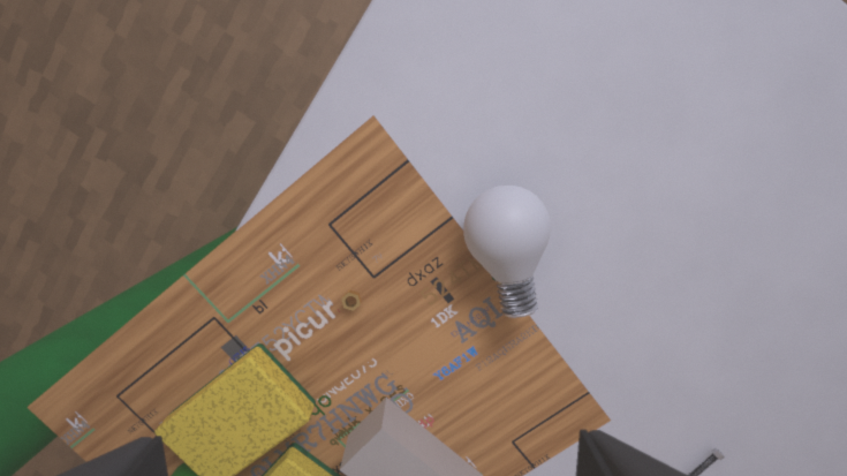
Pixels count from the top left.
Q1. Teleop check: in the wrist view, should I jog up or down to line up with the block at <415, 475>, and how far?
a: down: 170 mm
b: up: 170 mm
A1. a: down: 170 mm

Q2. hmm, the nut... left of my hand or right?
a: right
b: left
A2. b: left

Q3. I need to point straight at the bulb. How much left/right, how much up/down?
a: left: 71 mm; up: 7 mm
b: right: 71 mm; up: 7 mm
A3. b: right: 71 mm; up: 7 mm

